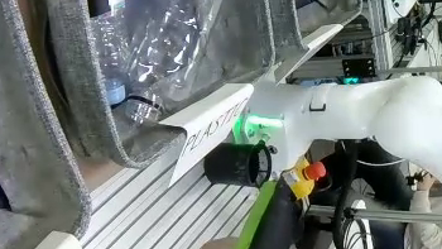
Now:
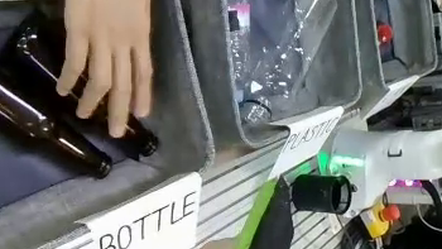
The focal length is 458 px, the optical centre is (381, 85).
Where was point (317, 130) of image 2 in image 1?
[222, 119]
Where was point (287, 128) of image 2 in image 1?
[183, 130]
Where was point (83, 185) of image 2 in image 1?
out of view
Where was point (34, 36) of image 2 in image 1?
out of view
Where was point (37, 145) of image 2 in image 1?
out of view
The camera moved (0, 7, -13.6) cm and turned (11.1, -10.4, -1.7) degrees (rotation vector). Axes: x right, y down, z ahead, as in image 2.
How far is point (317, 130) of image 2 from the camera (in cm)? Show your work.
In image 1: (222, 119)
Lens distortion: too large to triangulate
Depth ≈ 65.4 cm
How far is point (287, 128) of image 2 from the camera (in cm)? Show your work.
In image 1: (183, 130)
Lens distortion: too large to triangulate
Depth ≈ 58.1 cm
